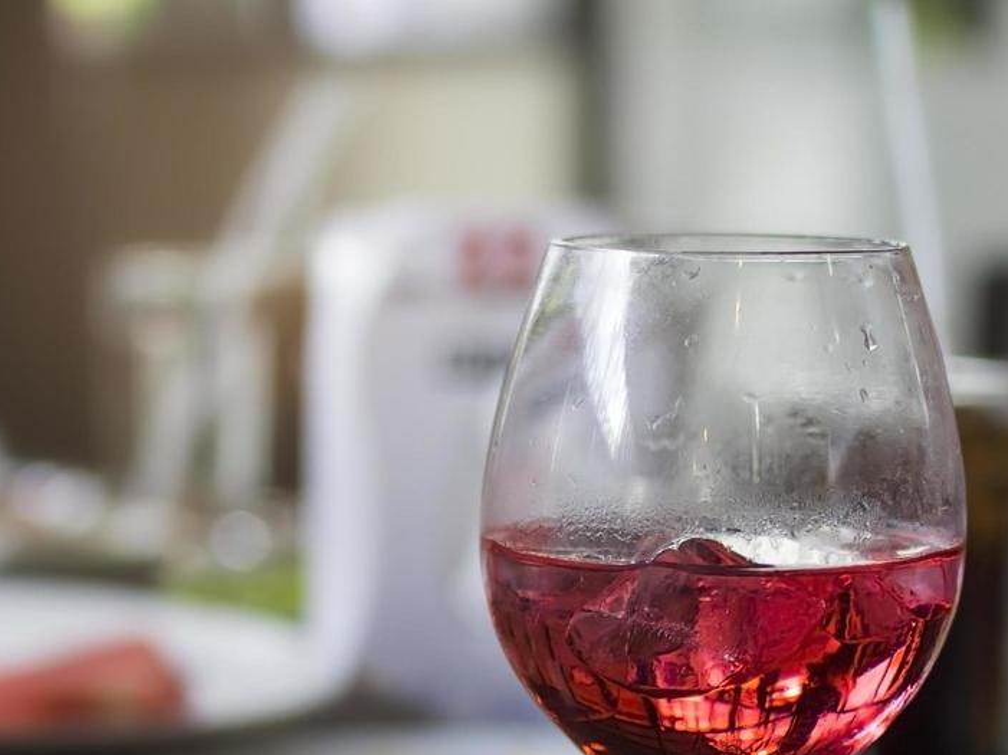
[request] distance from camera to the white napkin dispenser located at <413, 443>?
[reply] It's about 105.5 centimetres away.
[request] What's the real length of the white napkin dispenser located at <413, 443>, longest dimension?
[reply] Roughly 14.2 centimetres at its longest.
